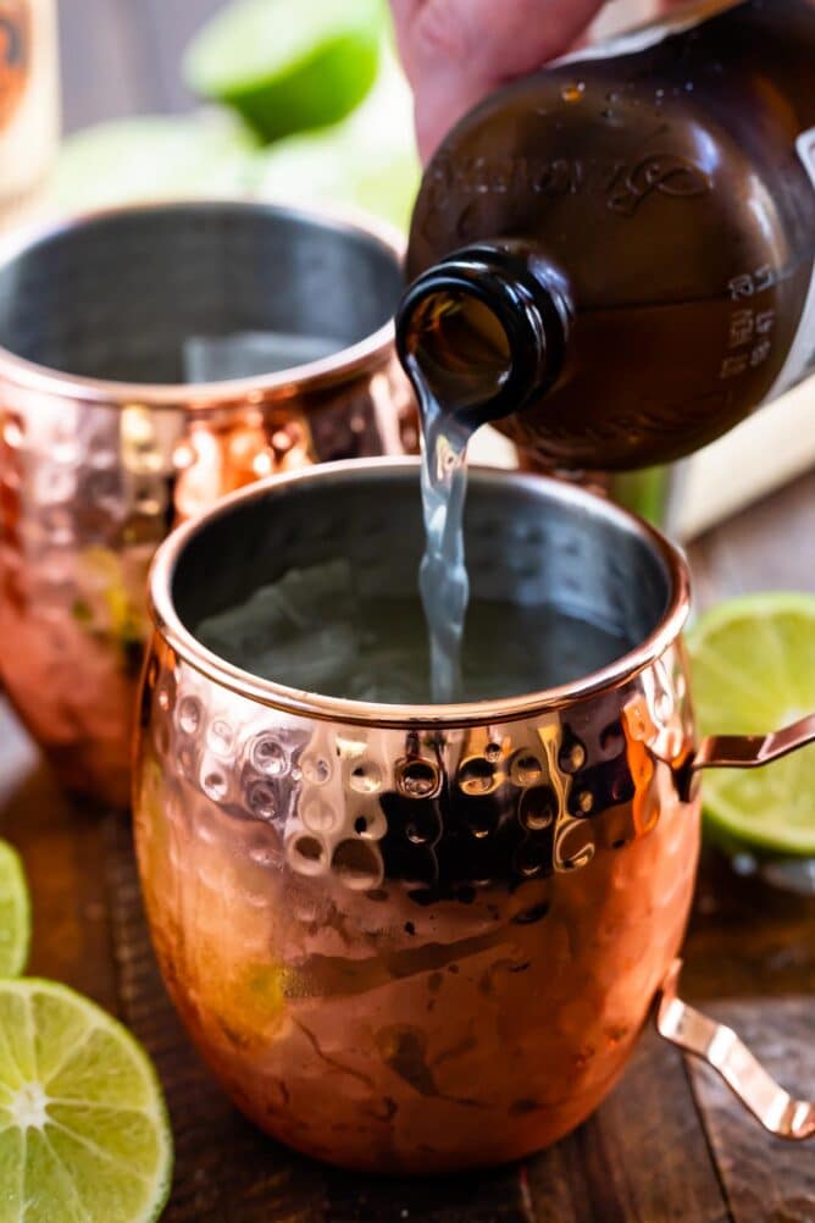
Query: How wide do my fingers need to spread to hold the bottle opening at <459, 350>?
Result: 1.9 cm.
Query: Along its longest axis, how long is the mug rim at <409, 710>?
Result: 7.9 cm.
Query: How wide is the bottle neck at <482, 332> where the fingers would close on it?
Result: 2.8 cm.
